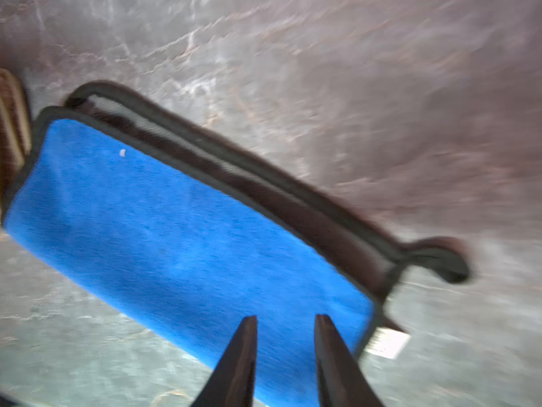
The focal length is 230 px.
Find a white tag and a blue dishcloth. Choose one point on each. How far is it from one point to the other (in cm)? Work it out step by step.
White tag: pixel (387, 343), depth ≈ 16.3 cm
Blue dishcloth: pixel (180, 225), depth ≈ 17.0 cm
Difference in the image plane ≈ 17.0 cm
Depth difference = 17.0 - 16.3 = 0.7 cm
Straight-line distance = √(difference in the image plane² + depth difference²) = √(17.0² + 0.7²) = 17.0 cm
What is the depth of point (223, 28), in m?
0.154
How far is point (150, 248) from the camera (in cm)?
17.7
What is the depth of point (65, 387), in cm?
24.5
